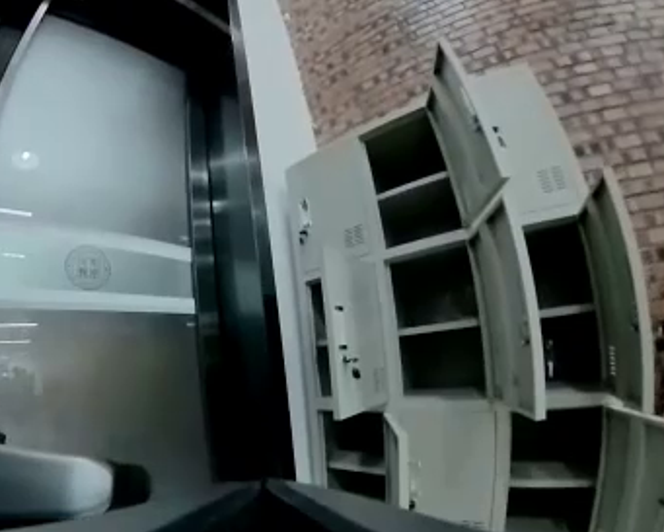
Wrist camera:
Between the surface at (156, 363) and the surface at (199, 380), the object deeper in the scene is the surface at (199, 380).
Between the surface at (417, 373) and the lockers located at (474, 322), the one more in the foreground is the lockers located at (474, 322).
The image puts the surface at (209, 108) at a depth of 48 inches.
The distance from the camera to the surface at (464, 184) is 32 inches.
